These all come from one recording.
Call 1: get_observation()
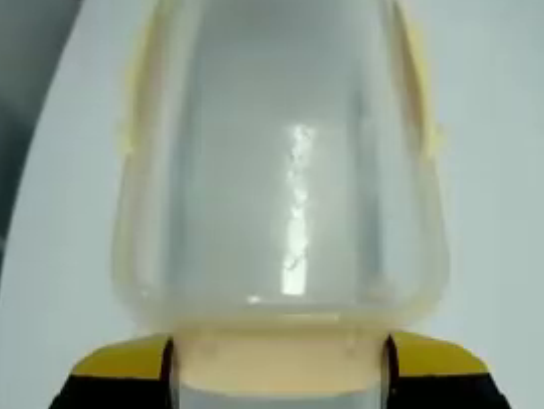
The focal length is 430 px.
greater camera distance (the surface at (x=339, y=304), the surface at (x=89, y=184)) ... surface at (x=89, y=184)
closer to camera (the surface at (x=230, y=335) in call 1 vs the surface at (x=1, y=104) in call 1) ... surface at (x=230, y=335) in call 1
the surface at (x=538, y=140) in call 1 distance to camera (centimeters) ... 24.2
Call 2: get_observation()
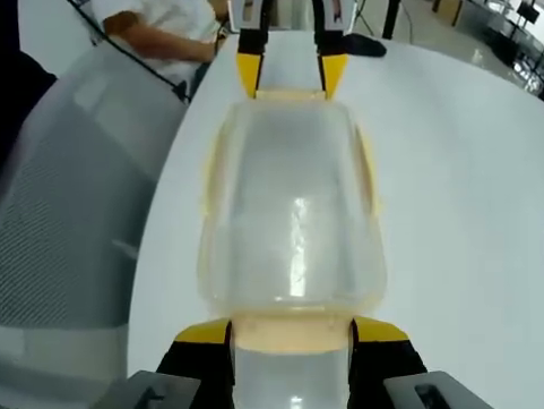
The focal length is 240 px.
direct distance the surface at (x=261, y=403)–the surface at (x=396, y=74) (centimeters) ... 51.6
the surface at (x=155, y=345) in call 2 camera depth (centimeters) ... 18.4
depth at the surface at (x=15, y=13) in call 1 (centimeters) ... 25.1
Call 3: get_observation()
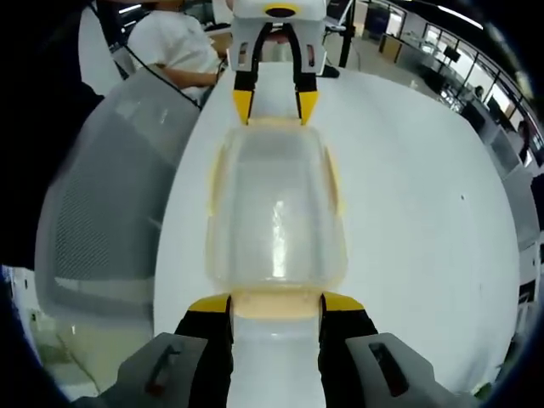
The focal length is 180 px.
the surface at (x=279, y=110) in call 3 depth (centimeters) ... 32.1
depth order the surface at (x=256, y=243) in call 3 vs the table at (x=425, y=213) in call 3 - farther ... table at (x=425, y=213) in call 3
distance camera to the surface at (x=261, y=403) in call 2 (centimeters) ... 15.5
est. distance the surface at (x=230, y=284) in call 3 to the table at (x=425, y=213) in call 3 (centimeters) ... 31.5
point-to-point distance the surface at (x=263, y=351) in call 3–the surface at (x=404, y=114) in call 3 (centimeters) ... 59.3
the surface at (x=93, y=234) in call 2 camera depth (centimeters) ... 21.4
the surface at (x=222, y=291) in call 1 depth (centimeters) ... 17.2
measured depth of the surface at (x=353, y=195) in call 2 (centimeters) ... 19.8
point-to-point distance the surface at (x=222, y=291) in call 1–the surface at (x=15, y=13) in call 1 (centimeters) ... 25.5
